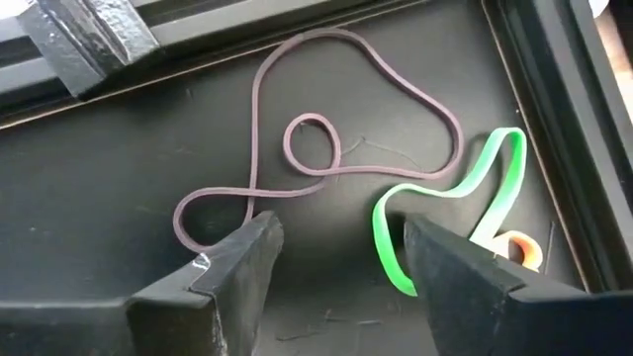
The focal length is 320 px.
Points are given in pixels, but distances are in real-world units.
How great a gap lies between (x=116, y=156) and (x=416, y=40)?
0.372 feet

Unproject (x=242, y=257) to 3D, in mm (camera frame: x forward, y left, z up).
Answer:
(73, 17, -18)

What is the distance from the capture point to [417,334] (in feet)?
0.379

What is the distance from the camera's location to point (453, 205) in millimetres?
119

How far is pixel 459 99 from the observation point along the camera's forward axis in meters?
0.121

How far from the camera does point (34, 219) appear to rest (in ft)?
0.331

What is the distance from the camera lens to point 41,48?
0.265 feet

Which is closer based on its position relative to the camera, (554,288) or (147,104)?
(554,288)

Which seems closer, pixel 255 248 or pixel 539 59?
pixel 255 248

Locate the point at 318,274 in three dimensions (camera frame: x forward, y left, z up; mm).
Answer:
(112, -1, -34)

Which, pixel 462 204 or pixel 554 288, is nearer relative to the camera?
pixel 554 288

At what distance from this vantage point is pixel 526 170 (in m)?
0.123

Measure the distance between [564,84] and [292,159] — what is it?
3.89 inches

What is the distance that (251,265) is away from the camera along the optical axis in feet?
0.255

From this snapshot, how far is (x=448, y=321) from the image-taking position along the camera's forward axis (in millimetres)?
78

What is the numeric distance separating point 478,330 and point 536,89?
97mm

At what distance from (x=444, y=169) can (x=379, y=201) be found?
0.093 feet

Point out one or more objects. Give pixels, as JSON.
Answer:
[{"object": "green band", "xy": [505, 193]}, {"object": "dark band", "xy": [326, 148]}]
